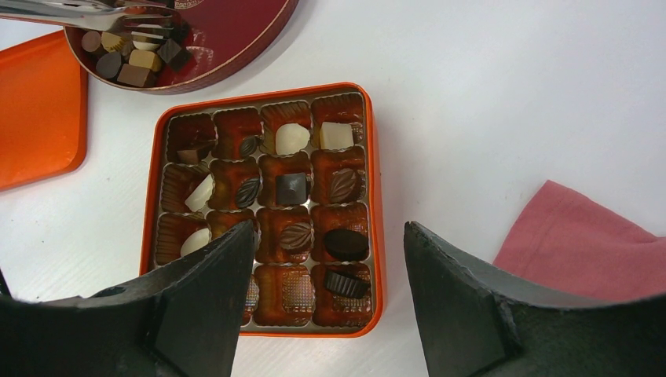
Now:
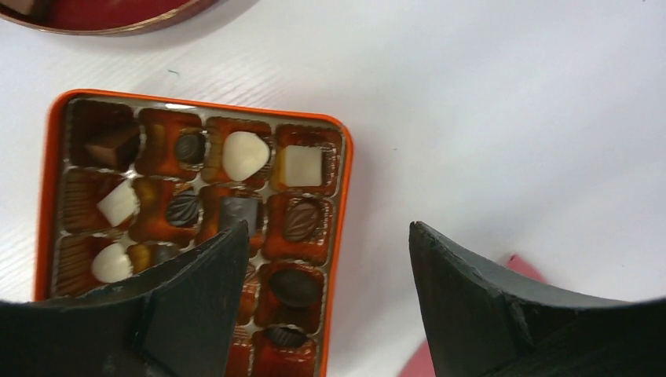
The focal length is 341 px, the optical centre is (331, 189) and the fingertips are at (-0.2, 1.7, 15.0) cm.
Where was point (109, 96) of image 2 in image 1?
[194, 108]
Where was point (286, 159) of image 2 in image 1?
[323, 133]
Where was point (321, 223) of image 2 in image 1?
[360, 183]
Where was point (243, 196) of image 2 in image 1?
[292, 172]
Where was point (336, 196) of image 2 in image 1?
[365, 150]
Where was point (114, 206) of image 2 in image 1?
[196, 198]
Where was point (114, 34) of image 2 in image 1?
[200, 83]
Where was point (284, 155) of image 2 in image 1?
[321, 130]
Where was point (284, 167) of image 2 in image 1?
[322, 138]
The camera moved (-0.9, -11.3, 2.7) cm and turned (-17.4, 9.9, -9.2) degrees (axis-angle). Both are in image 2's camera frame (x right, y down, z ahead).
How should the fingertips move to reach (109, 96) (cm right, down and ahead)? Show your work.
In image 1: (194, 108)
Lens distortion: small
Corrected for the turn = (194, 108) rotated by (17.4, -9.9, 9.2) degrees = (120, -62)
Disparity in y = -62 - 96 = -158 px
Pixels from centre = -62 - 189 = -251 px
Depth = (focal length · move down - pixels from centre · move ahead) / disparity = (341 · (-11.3) - (-251) · 2.7) / (-158) = (-3853.3 - (-677.7)) / (-158) = -3175.6 / (-158) = 20.1 cm
Right of the camera ≈ -13.2 cm
Down from the camera ≈ -5.6 cm
Offset = (right, down, depth) - fingertips = (-13.2, -5.6, 20.1) - (-0.2, 1.7, 15.0) = (-13.0, -7.3, 5.1) cm
Would closing now pinch that exact spot? no
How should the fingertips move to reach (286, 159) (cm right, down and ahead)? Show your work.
In image 1: (323, 133)
Lens distortion: small
Corrected for the turn = (323, 133) rotated by (17.4, -9.9, 9.2) degrees = (278, 10)
Disparity in y = 10 - 159 = -149 px
Pixels from centre = 10 - 189 = -179 px
Depth = (focal length · move down - pixels from centre · move ahead) / disparity = (341 · (-11.3) - (-179) · 2.7) / (-149) = (-3853.3 - (-483.3)) / (-149) = -3370 / (-149) = 22.6 cm
Right of the camera = (x - centre x) · depth / focal length = (286 - 331) · 22.6 / 341 = -3.0 cm
Down from the camera = (y - centre y) · depth / focal length = (159 - 189) · 22.6 / 341 = -2.0 cm
Offset = (right, down, depth) - fingertips = (-3.0, -2.0, 22.6) - (-0.2, 1.7, 15.0) = (-2.8, -3.7, 7.6) cm
Would closing now pinch that exact spot? no
